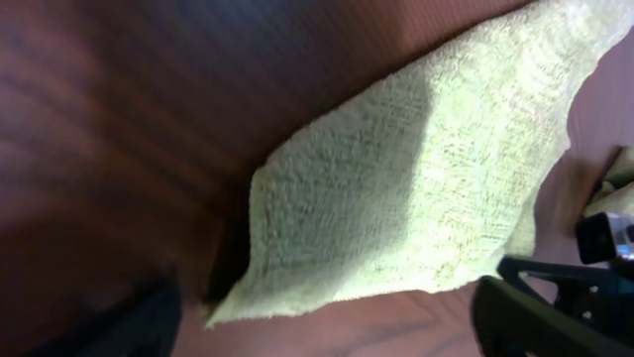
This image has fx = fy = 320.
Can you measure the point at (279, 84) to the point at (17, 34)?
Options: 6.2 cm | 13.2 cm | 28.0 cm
6.2 cm
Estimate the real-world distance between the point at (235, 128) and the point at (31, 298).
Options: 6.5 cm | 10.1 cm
6.5 cm
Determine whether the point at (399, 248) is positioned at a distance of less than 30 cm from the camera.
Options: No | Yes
Yes
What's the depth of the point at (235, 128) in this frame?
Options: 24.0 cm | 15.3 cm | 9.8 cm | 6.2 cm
9.8 cm
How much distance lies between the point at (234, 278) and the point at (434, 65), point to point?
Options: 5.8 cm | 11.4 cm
11.4 cm
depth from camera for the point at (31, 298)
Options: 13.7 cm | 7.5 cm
7.5 cm
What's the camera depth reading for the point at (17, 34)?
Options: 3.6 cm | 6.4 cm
6.4 cm
